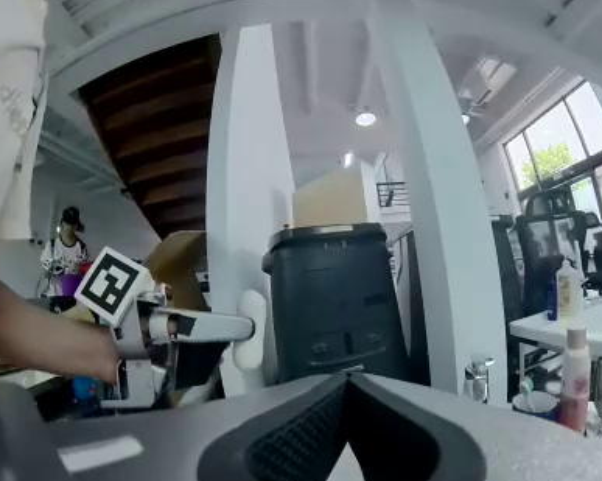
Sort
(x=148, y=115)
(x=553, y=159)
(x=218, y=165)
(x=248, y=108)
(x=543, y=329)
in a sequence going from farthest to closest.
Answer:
(x=553, y=159), (x=148, y=115), (x=248, y=108), (x=218, y=165), (x=543, y=329)

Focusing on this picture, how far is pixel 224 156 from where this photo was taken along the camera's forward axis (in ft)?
3.35

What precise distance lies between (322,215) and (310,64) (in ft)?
13.88

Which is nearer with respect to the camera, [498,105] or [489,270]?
[489,270]

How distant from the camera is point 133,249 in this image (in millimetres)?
3604

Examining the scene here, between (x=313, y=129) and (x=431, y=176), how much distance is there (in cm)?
595.3

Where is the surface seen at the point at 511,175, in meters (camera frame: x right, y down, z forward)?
(5.440, -1.912, 4.673)

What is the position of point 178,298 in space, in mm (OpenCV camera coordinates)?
(-561, 248, 1022)

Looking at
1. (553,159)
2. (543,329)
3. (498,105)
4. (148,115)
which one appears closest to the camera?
(543,329)

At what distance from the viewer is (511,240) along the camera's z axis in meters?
0.95

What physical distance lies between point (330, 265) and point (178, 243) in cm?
56.5

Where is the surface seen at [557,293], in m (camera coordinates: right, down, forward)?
(1.102, 0.210, 0.638)

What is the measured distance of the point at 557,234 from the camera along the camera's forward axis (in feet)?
2.67

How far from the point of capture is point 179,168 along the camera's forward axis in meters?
2.07

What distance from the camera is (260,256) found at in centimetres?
137.7

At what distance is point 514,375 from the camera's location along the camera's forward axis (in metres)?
0.66

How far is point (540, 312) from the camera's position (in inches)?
31.99

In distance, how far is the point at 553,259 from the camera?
0.81 metres

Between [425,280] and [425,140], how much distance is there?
50.9 centimetres

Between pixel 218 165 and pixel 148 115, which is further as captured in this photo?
pixel 148 115

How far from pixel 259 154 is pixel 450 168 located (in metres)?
1.28

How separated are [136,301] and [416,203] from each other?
34.13 inches

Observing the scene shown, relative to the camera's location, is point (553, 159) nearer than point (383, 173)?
Yes
